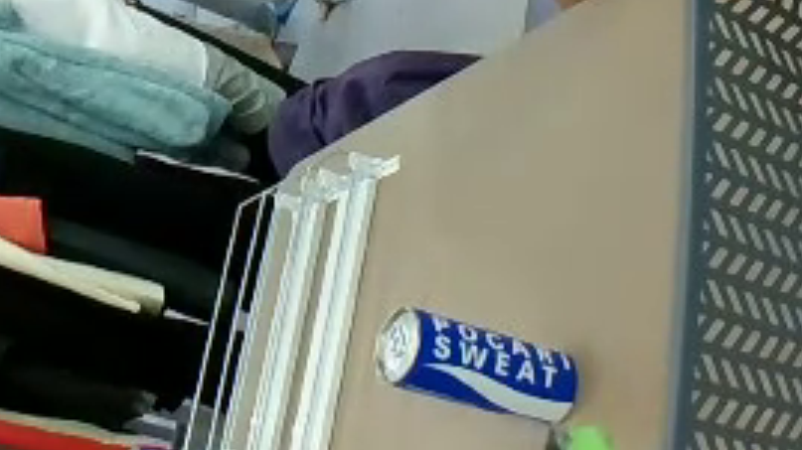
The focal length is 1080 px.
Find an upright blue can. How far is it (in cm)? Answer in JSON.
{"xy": [475, 359], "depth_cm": 65.7}
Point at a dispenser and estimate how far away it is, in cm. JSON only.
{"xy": [305, 317], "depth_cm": 112.9}
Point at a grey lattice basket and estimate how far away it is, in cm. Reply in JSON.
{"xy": [761, 263], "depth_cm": 47.6}
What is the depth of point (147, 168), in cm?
213.1
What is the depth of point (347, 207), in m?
1.125
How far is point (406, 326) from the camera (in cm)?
65.8
